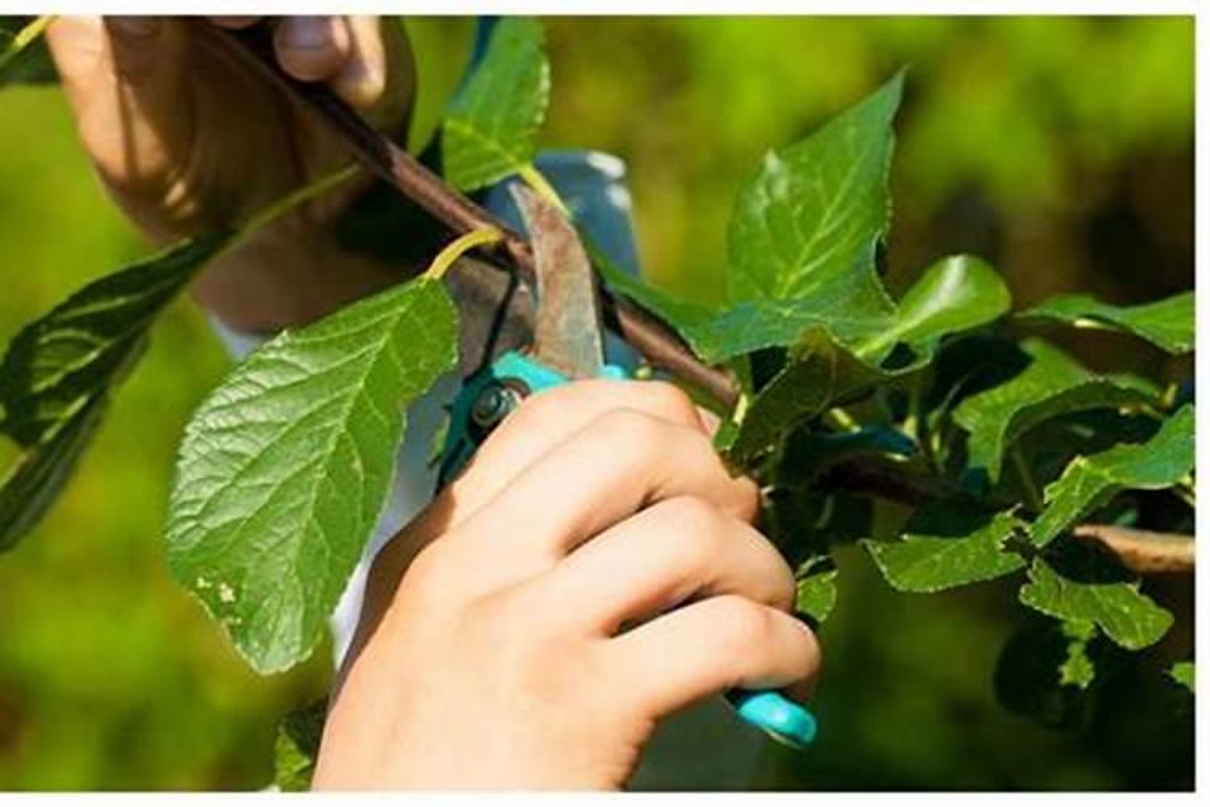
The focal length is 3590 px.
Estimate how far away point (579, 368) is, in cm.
88.7
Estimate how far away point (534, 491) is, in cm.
82.5
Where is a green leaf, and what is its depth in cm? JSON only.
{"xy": [300, 465], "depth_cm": 81.8}
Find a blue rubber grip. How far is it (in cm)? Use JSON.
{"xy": [536, 380], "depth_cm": 88.2}
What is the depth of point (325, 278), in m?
1.16
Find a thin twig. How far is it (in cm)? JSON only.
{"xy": [625, 309], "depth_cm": 91.5}
